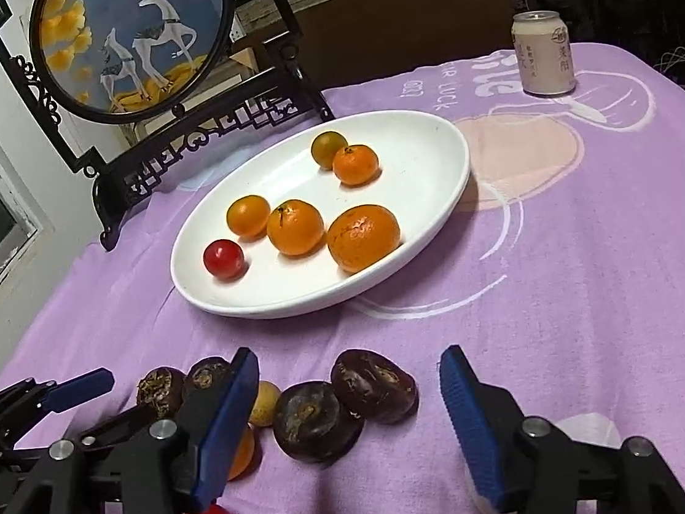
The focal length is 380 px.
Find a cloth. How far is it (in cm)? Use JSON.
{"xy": [621, 268], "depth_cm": 16.9}
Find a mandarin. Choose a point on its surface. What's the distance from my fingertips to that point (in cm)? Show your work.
Where the fingertips would meet: at (355, 362), depth ≈ 12.9 cm
Mandarin: at (365, 232), depth ≈ 21.9 cm
Ahead = object depth - fingertip depth = 21.9 - 12.9 = 9.0 cm
Right of the fingertips ≈ 0.6 cm
Down from the fingertips ≈ -5.1 cm
Distance = sqrt(ahead^2 + right^2 + down^2) = sqrt(9.0^2 + 0.6^2 + (-5.1)^2) = 10.4 cm
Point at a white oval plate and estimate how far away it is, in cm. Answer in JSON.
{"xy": [423, 152], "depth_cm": 31.5}
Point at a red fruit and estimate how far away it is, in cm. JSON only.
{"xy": [222, 257], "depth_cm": 27.2}
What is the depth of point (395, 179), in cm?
30.9
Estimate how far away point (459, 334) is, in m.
0.189
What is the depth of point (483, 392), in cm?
9.1
